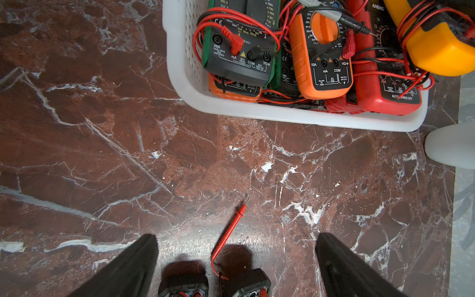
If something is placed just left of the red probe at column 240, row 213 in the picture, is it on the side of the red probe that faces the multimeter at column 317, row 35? no
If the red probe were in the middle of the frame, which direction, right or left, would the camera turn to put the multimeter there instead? right
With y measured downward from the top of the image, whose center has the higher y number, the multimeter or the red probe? the red probe
